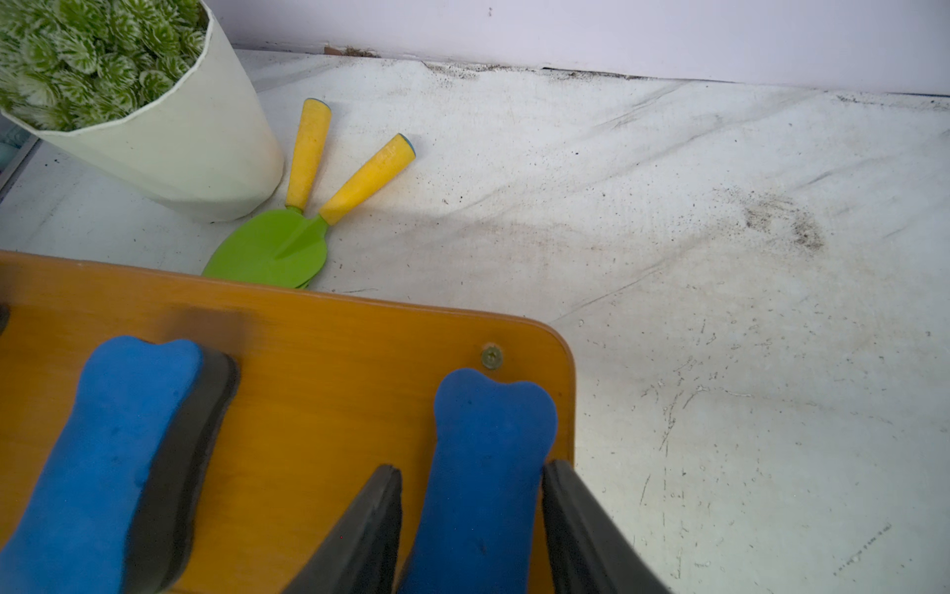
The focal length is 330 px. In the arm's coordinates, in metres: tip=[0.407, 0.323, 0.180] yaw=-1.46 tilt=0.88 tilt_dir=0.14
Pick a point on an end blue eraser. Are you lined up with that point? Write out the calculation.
End blue eraser: at (488, 426)
Where the gripper would land if lowered vertically: (471, 480)
Offset right in the picture ~ 0.005 m
Offset up in the picture ~ 0.014 m
Picture right, in the arm's axes = (cos(yaw), sin(yaw)) = (cos(-1.46), sin(-1.46)) = (0.111, -0.994)
Picture up, in the arm's axes = (-sin(yaw), cos(yaw)) = (0.994, 0.111)
Move = offset right * picture right + offset up * picture up = 0.005 * (0.111, -0.994) + 0.014 * (0.994, 0.111) = (0.014, -0.003) m
Target = tip + move = (0.407, 0.323) + (0.014, -0.003) = (0.421, 0.320) m
Distance to move = sqrt(0.014**2 + (-0.003)**2) = 0.014 m
Lined up (within 0.02 m)? 0.014 < 0.02, so yes
